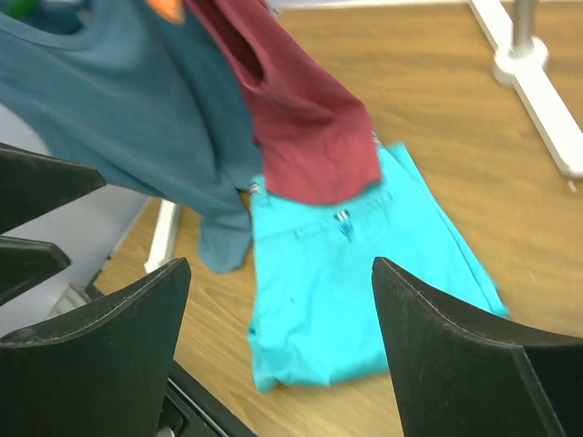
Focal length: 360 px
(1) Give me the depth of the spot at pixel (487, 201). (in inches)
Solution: 16.4 inches
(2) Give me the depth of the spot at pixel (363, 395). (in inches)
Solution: 15.0 inches
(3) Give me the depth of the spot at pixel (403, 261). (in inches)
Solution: 15.8 inches
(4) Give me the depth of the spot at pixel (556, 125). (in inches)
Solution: 15.8 inches
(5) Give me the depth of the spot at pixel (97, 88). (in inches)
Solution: 15.7 inches
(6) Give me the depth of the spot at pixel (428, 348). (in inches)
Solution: 3.5 inches
